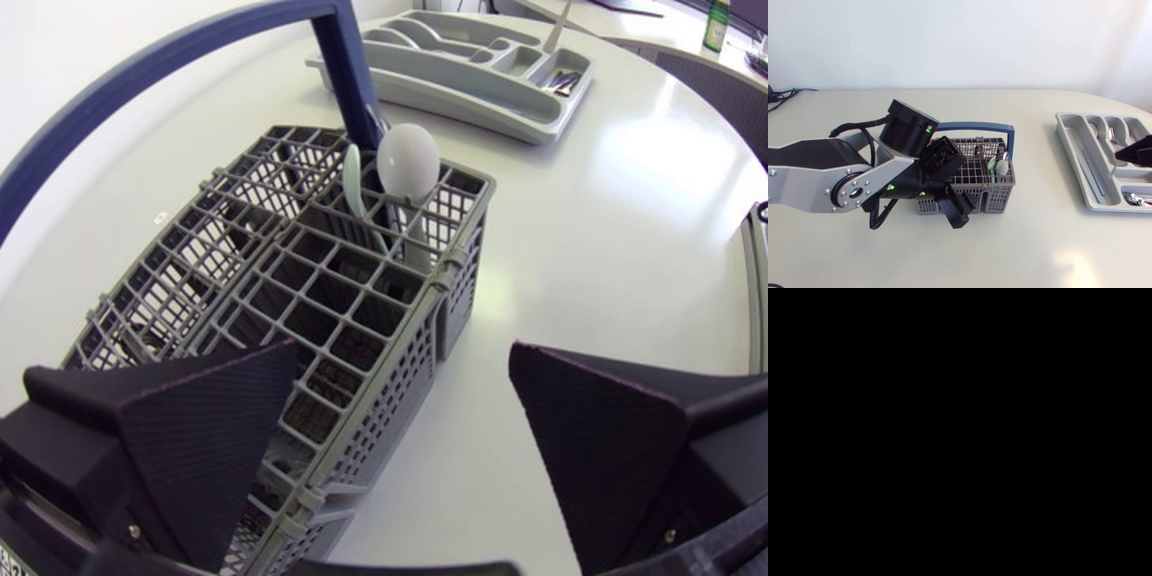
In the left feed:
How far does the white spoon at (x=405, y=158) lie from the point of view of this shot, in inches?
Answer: approximately 6 in
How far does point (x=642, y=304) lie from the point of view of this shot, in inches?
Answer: approximately 9 in
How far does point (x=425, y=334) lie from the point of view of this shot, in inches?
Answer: approximately 6 in
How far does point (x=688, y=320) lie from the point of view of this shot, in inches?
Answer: approximately 9 in
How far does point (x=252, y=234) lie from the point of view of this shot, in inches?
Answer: approximately 6 in
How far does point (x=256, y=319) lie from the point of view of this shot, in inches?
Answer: approximately 5 in
